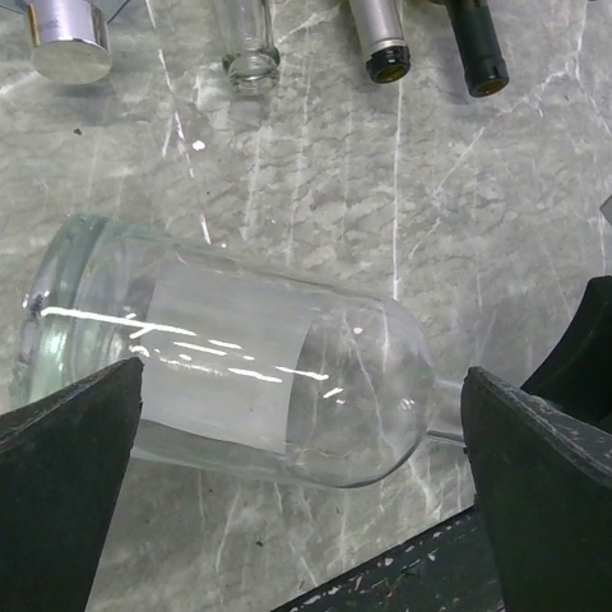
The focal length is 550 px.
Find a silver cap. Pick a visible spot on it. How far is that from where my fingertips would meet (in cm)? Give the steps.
Where the fingertips would meet: at (299, 374), depth ≈ 14.9 cm
Silver cap: at (70, 56), depth ≈ 24.3 cm
Ahead = object depth - fingertip depth = 24.3 - 14.9 = 9.4 cm
Right of the fingertips ≈ -10.6 cm
Down from the fingertips ≈ -13.0 cm
Distance = sqrt(ahead^2 + right^2 + down^2) = sqrt(9.4^2 + (-10.6)^2 + (-13.0)^2) = 19.2 cm
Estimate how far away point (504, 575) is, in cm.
11.7
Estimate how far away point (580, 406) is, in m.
0.28
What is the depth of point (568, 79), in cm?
52.7
